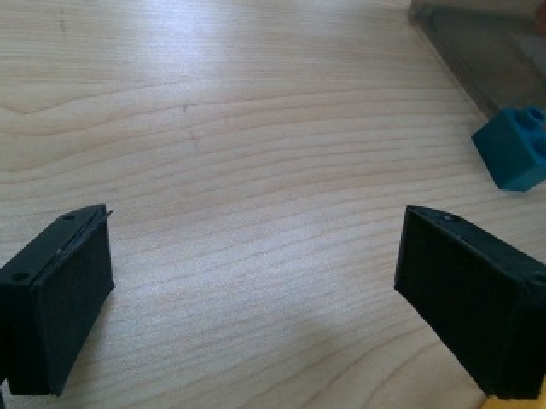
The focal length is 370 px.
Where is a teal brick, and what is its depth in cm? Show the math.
Pixel: (519, 147)
Opposite edges: (500, 113), (541, 181)
Apparent size = √((541 - 500)² + (181 - 113)²) = 79 px
Physical size ≈ 3.4 cm
Depth = focal length · physical size / apparent size = 370 · 3.4 / 79 = 15.9 cm
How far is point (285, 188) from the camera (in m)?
0.136
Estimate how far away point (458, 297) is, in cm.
6.9
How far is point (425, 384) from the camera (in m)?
0.109
